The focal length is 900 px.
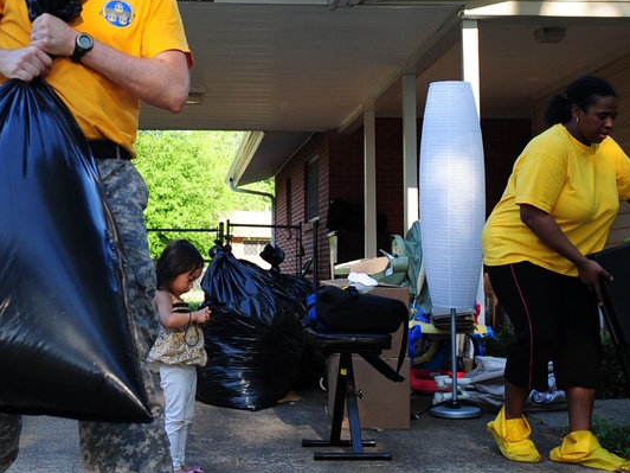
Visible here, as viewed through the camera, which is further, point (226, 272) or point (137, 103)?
point (226, 272)

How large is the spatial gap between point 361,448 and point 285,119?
25.5ft

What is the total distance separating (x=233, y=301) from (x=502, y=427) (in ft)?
6.17

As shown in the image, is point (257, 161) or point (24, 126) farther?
point (257, 161)

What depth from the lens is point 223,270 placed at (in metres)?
5.46

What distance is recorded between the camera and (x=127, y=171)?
203 centimetres

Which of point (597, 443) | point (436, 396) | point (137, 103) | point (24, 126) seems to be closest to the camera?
point (24, 126)

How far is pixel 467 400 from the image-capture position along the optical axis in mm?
5238

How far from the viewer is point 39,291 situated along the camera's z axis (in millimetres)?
1590

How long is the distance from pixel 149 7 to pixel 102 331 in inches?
33.2

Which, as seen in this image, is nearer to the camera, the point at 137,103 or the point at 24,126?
the point at 24,126

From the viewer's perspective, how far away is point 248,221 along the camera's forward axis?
3726 centimetres

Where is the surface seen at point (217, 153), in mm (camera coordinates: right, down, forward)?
(-5829, -4930, 53338)

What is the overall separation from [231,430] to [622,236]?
17.8 feet

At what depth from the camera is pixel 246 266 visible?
556 cm

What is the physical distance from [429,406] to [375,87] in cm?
460

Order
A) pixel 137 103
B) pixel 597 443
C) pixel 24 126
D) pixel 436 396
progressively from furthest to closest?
1. pixel 436 396
2. pixel 597 443
3. pixel 137 103
4. pixel 24 126

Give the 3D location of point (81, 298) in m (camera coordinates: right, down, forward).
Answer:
(-0.42, 0.11, 1.62)

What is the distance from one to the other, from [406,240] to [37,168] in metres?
5.09

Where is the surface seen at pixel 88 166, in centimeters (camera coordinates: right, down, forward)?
(-46, -14, 180)

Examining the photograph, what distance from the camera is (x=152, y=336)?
196 cm

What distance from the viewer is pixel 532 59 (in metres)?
8.59

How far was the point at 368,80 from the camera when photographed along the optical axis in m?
8.94
